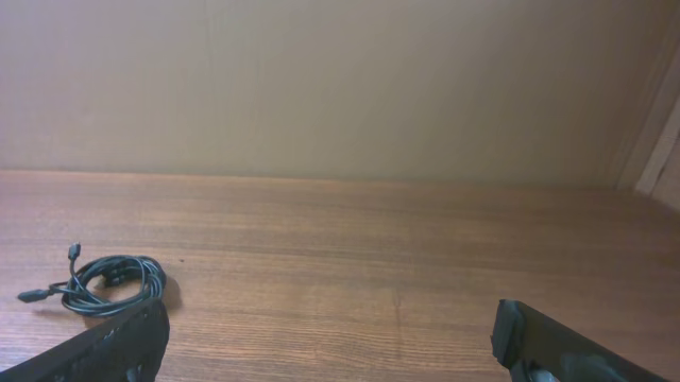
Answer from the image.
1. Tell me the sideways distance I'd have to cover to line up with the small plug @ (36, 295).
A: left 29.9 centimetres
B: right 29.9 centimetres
A: left 29.9 centimetres
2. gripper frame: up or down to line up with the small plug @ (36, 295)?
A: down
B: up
A: down
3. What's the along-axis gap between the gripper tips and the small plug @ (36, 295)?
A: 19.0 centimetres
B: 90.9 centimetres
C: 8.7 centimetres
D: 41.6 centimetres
A: 19.0 centimetres
